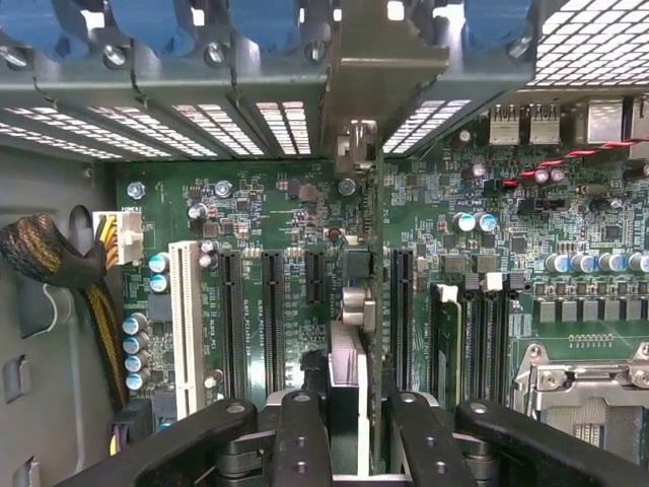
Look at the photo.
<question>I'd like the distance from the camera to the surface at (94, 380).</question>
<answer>182mm</answer>
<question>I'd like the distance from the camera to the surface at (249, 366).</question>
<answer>196mm</answer>
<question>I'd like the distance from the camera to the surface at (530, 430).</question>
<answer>91mm</answer>
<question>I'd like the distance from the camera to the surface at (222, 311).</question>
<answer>191mm</answer>
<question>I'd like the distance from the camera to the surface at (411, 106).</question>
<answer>100mm</answer>
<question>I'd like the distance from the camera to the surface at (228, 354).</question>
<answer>193mm</answer>
